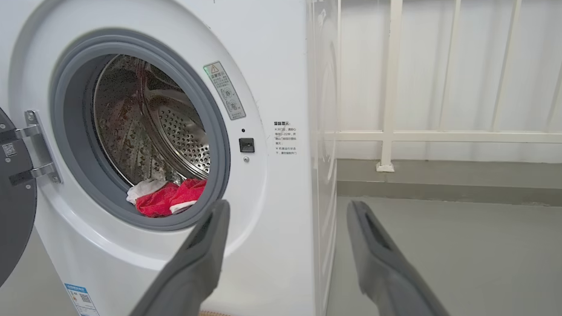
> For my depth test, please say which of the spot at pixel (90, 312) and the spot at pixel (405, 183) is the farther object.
the spot at pixel (405, 183)
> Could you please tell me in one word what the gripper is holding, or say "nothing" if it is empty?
Nothing
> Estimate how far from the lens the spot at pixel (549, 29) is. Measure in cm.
Roughly 111.1 cm.
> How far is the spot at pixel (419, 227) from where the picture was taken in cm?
It's roughly 102.5 cm from the lens.
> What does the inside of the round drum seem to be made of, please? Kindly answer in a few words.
Shiny perforated metal
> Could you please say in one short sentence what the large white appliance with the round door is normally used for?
It is normally used for washing clothes.
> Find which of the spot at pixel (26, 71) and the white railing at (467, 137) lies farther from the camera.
It's the white railing at (467, 137).
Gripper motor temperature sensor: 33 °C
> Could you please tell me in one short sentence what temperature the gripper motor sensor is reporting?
The gripper motor temperature sensor is reporting 33 °C.
